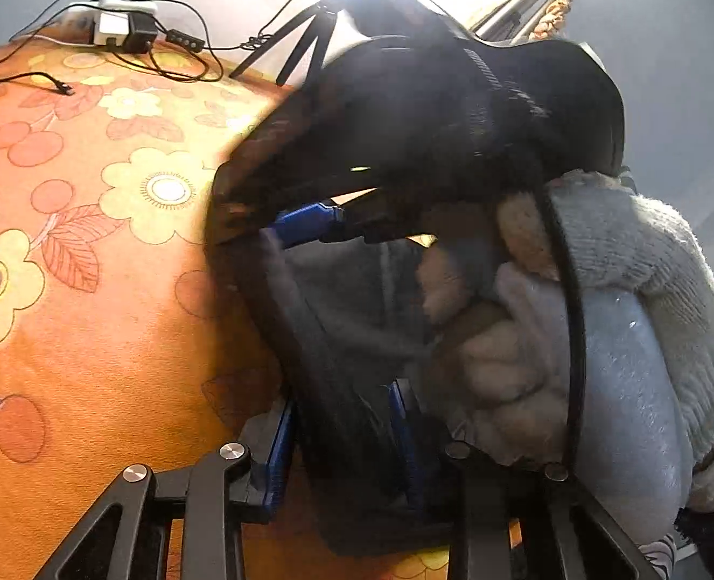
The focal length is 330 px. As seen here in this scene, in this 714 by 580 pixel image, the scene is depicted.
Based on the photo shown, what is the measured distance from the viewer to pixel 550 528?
4.7cm

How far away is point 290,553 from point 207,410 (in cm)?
7.9

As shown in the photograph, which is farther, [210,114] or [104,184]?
[210,114]

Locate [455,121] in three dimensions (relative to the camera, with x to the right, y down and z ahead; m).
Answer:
(0.022, -0.038, 0.065)

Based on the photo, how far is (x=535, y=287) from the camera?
7.9 centimetres

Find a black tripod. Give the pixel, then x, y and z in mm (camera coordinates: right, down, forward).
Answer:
(305, 49), at (-73, -356, 389)

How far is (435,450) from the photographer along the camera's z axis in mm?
80

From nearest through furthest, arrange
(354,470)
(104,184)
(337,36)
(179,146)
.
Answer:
(354,470)
(104,184)
(179,146)
(337,36)

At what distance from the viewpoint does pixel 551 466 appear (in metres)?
0.065

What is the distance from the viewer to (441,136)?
6.9 centimetres

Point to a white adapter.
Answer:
(111, 26)

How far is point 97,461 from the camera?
0.090 meters

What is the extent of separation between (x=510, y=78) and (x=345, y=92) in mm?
39

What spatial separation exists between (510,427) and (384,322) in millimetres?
139

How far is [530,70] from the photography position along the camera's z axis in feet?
0.177

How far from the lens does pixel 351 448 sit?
11.1 centimetres

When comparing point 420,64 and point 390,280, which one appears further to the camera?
point 390,280

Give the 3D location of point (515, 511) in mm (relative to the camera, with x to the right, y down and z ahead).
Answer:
(39, 53, 59)

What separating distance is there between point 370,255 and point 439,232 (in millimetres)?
150
